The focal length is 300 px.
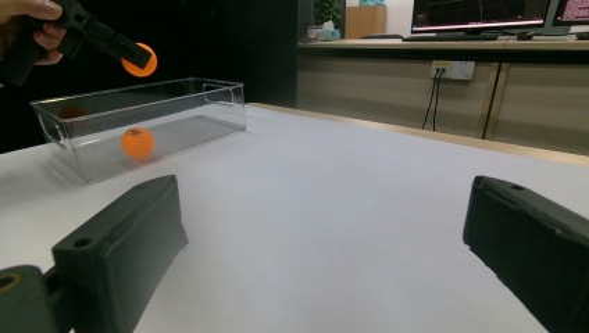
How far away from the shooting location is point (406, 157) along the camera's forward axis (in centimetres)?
38.7

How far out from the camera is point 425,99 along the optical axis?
4.941 ft

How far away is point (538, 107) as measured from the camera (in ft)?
4.081

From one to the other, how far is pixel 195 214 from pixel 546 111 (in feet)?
4.912

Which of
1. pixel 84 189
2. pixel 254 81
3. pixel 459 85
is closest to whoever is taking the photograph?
pixel 84 189

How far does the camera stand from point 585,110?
3.799 ft

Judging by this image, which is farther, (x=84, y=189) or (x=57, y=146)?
(x=57, y=146)

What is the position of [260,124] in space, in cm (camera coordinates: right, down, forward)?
(-6.0, -7.5, 54.4)

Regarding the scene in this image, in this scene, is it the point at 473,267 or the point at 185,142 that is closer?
the point at 473,267

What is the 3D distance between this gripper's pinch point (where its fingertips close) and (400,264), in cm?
14.0

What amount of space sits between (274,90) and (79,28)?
0.911 meters

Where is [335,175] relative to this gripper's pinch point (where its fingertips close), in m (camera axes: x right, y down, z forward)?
(0.039, 0.004, 0.238)

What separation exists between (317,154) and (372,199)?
0.416ft

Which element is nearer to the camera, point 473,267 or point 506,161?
point 473,267

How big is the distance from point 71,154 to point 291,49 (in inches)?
39.83

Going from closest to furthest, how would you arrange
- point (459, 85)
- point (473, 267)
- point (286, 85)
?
point (473, 267) → point (286, 85) → point (459, 85)

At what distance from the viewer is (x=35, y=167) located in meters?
0.403

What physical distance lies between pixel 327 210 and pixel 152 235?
0.223m

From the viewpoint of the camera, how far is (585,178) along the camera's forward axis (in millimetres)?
316

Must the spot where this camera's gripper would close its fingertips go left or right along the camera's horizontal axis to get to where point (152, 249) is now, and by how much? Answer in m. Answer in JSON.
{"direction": "left", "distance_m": 0.043}

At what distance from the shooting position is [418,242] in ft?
0.778

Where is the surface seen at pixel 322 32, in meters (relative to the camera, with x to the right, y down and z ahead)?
(0.203, -0.935, 2.107)

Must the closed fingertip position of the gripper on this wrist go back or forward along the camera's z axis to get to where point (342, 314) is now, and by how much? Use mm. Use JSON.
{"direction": "forward", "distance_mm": 69}

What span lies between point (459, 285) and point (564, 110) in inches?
56.14

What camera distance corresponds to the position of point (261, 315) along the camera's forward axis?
0.183m

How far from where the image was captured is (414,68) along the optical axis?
58.77 inches

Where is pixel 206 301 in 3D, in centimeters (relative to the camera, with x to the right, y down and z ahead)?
(-5.6, 8.8, 19.4)
